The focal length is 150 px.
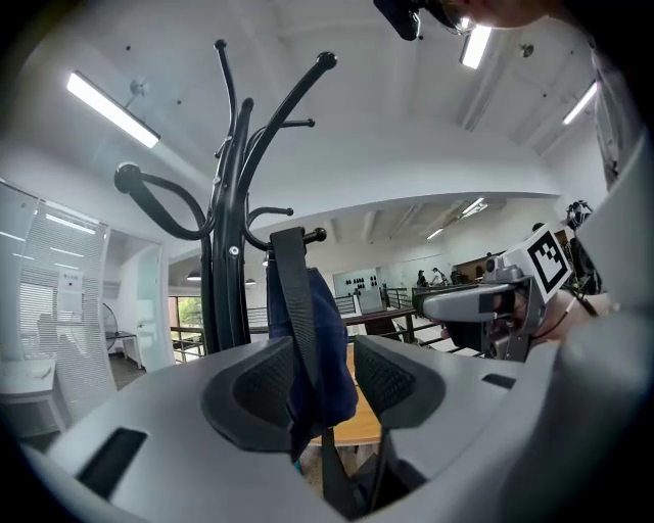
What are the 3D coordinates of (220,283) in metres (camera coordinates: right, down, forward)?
(-0.106, 0.023, 0.139)

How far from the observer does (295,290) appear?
5.65 inches

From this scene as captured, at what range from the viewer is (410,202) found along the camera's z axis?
1761mm

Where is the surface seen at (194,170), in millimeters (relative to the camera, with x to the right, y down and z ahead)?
(-2151, -1509, 1887)

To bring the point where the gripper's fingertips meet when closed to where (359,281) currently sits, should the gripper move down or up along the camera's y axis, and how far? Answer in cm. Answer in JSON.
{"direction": "down", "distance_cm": 81.5}

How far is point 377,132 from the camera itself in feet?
6.118

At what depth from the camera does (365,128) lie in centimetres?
189.1

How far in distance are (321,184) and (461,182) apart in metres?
2.009

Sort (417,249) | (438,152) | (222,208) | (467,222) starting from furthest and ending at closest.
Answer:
(417,249)
(467,222)
(438,152)
(222,208)

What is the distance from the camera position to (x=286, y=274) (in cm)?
14.9

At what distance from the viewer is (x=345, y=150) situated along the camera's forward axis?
1866 mm

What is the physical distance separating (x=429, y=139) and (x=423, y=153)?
420 millimetres

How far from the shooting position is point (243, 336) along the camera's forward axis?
5.44 inches

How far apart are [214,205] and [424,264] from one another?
6692 mm

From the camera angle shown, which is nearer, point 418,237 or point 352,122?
point 352,122

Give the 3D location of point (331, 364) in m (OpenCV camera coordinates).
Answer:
(0.006, 0.096, 0.128)

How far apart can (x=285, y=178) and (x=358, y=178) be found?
0.950m

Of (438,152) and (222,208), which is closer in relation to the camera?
(222,208)

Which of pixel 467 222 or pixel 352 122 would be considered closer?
pixel 352 122

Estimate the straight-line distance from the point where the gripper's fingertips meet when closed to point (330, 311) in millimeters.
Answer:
46

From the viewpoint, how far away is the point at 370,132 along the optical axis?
73.78 inches

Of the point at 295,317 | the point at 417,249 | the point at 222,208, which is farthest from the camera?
the point at 417,249

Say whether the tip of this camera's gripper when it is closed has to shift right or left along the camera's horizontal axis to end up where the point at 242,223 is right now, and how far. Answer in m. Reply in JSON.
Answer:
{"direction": "left", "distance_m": 0.107}

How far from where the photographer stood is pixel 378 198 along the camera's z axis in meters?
1.702

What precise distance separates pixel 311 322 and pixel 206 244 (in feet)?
0.452

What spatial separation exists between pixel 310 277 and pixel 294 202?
1824 mm

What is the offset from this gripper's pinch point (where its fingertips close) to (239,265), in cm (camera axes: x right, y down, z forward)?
(-10.1, -4.9, 4.7)
